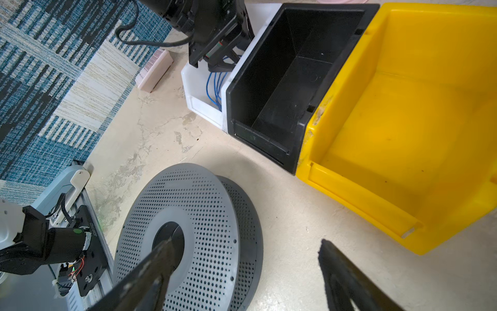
If the next step is grabbing the grey spool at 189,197, which way, left or right in the camera image, should the gripper head?
[A] left [B] right
Answer: A
If the image were rotated a full 360 degrees, which side would the yellow bin at 399,151 be on, right or left?
[A] right [B] left
Answer: A
For the slowest grab of the yellow bin at 399,151, should the gripper parked at the left or right edge of the picture be used?
[A] right [B] left
Answer: B
